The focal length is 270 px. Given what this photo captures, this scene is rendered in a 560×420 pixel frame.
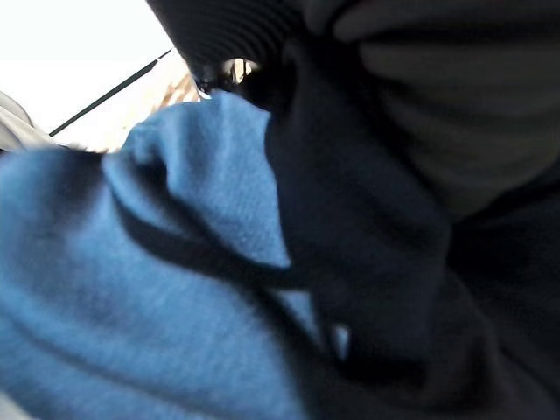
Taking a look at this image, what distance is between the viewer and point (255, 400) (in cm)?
6.5

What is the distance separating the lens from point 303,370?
0.065 m

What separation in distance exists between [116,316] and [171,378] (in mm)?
21

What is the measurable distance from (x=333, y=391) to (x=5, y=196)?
0.358 feet

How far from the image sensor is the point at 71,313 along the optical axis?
7.0 centimetres

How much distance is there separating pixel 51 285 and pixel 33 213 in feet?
0.077

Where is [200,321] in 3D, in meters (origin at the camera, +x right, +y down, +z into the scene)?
(-0.021, 0.024, 0.068)

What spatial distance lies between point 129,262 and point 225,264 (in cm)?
2.7

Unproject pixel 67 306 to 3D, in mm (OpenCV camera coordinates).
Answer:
(-56, 21, 71)

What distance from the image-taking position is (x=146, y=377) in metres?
0.068

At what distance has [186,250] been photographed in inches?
2.90

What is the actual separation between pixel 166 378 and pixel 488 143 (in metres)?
0.097

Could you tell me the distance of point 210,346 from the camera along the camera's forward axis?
0.224 feet

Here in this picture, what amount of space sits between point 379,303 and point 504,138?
0.048 metres

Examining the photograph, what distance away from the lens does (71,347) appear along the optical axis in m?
0.070

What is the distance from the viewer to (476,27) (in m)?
0.040

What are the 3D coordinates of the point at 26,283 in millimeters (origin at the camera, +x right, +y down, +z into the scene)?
(-69, 15, 73)

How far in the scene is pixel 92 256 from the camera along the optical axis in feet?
0.249
